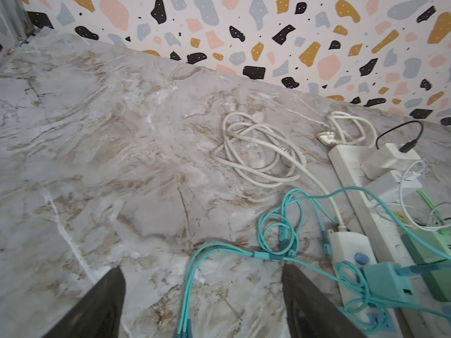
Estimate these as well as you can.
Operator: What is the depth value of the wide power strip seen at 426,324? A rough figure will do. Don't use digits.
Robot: twenty-six centimetres
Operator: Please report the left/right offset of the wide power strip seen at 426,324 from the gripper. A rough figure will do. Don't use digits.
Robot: twenty-eight centimetres right
